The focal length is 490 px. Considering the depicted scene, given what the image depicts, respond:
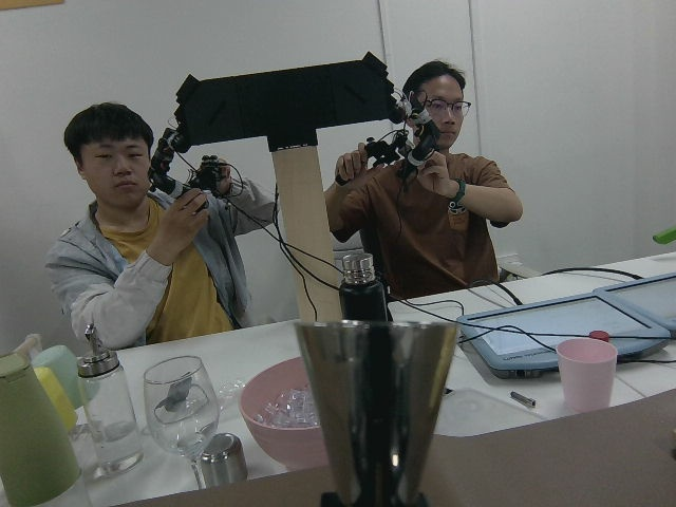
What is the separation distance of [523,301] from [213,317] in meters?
0.79

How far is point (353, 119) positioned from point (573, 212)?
1984mm

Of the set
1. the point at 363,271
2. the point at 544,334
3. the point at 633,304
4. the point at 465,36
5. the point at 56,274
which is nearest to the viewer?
the point at 363,271

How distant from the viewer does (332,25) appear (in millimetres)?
2186

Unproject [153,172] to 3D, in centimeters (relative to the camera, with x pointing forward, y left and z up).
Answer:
(104.7, 39.4, 17.8)

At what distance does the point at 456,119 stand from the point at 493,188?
0.32m

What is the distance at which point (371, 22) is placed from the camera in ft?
7.25

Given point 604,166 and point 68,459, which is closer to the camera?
point 68,459

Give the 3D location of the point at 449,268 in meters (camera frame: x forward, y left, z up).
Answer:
(1.539, -0.347, -0.040)

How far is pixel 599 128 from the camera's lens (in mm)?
2495

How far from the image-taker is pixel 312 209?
1.03 metres

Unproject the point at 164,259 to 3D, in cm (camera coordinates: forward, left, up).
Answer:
(104.4, 37.0, -0.7)

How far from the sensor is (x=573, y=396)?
674 mm

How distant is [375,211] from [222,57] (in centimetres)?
110.3

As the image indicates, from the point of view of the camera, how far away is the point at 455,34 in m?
2.27

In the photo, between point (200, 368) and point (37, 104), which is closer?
point (200, 368)

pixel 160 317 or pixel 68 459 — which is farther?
pixel 160 317

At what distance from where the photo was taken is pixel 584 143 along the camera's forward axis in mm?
2500

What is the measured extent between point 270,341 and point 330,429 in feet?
3.10

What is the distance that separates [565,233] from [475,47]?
107.1 centimetres

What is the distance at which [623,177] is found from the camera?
257.7cm

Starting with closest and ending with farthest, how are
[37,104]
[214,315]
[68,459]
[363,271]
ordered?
[68,459] → [363,271] → [214,315] → [37,104]

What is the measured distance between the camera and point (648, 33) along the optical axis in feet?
7.75
